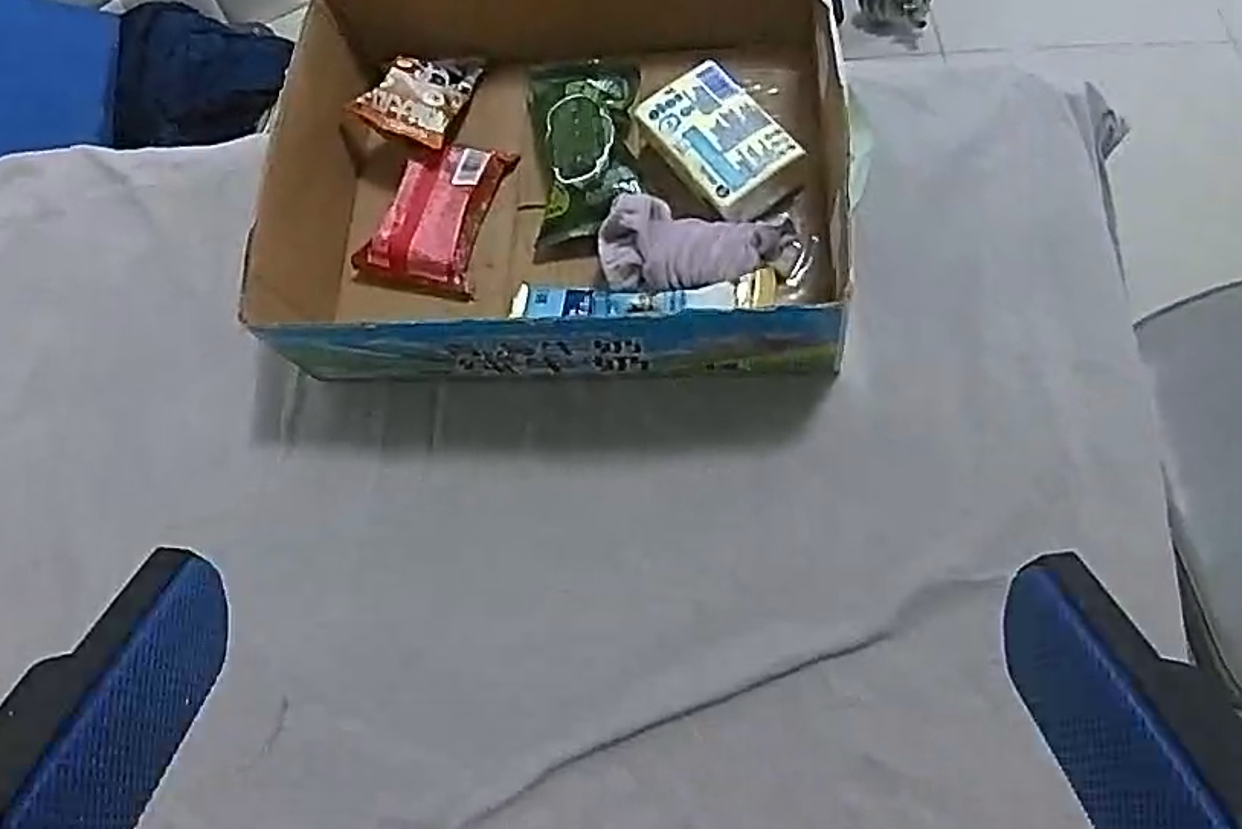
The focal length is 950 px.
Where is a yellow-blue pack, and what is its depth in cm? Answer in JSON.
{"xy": [720, 135], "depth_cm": 54.3}
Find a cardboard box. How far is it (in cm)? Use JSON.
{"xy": [278, 185], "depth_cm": 54.0}
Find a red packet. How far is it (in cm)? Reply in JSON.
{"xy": [438, 219], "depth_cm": 57.9}
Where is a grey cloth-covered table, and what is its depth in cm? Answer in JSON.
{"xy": [41, 399], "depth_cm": 58.5}
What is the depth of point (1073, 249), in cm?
51.5
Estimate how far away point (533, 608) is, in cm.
48.1
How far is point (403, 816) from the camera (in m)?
0.411
